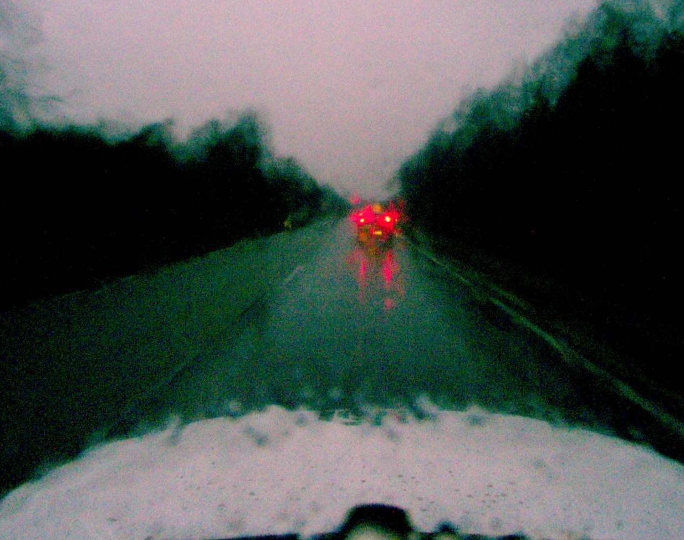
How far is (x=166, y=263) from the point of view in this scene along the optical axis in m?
15.9

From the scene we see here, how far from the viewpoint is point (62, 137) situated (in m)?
20.8

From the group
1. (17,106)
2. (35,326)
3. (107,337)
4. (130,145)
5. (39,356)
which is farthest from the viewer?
(130,145)

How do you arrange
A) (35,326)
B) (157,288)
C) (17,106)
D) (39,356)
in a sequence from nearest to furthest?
(39,356), (35,326), (157,288), (17,106)

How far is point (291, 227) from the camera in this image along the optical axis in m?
46.9

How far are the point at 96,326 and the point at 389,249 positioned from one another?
17.0 m

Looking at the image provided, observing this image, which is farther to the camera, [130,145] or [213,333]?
[130,145]

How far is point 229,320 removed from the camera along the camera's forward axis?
7663 millimetres

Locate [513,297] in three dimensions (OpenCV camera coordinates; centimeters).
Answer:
(297, 47, 934)

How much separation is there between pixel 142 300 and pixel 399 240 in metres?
15.3

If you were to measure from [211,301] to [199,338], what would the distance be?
8.51ft

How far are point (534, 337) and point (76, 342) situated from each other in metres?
5.47

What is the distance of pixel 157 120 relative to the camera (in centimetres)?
3398

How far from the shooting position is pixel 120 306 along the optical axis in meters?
9.11

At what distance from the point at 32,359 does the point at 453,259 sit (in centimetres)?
1274

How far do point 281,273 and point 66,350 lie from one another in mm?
6860

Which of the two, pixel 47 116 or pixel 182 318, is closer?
pixel 182 318

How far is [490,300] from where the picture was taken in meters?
9.17

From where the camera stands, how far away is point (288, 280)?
11.9 metres

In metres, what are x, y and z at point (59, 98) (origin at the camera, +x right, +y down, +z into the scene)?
(-10.25, -6.13, 19.20)

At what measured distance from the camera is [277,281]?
11615 millimetres

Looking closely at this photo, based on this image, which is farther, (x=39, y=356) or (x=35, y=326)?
(x=35, y=326)

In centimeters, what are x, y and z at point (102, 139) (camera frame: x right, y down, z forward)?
(-957, -517, 2133)
